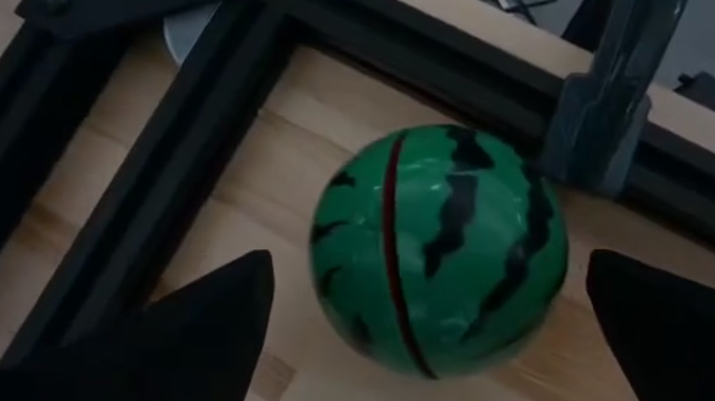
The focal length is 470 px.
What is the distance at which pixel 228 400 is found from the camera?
8.6cm

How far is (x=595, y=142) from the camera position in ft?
0.39

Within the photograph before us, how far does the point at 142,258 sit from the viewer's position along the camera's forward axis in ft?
0.48

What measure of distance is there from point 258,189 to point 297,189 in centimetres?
1.4

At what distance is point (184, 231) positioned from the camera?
161 mm

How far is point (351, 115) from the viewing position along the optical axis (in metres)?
0.16

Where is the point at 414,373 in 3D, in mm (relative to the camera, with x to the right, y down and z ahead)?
(14, 41, 111)

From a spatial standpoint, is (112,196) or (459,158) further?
(112,196)

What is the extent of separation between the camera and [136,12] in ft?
0.49

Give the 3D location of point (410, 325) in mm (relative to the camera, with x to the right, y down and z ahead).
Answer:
(12, 28, 102)

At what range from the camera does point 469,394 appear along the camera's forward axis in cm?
14.5

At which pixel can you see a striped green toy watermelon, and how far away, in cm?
[434, 252], 9.9 cm

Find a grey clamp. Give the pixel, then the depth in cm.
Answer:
[603,105], 11.8 cm

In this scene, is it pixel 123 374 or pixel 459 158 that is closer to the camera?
pixel 123 374

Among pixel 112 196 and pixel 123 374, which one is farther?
pixel 112 196

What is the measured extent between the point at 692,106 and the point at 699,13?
1168 millimetres

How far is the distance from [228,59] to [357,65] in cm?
4.2

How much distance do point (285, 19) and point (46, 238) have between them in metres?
0.11

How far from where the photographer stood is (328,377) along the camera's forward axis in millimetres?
152
